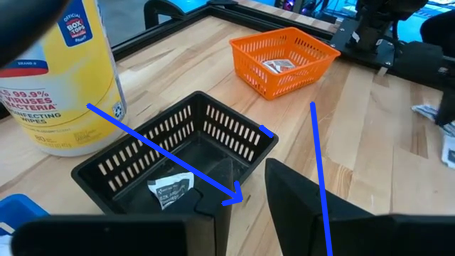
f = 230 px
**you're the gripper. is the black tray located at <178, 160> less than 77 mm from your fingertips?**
No.

